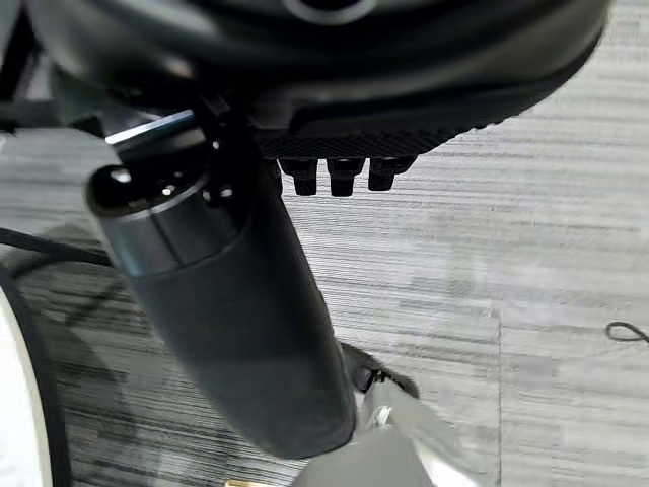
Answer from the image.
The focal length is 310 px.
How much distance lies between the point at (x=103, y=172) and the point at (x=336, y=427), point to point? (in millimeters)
About 84 millimeters.
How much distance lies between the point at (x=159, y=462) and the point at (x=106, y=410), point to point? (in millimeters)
About 158 millimeters.
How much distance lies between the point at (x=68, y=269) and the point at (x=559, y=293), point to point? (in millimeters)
About 1054 millimeters.
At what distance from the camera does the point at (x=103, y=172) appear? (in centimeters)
About 5.6 centimeters.
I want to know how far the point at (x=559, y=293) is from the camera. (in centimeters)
About 56.7 centimeters.
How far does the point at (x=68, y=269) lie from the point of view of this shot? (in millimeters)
About 721 millimeters.
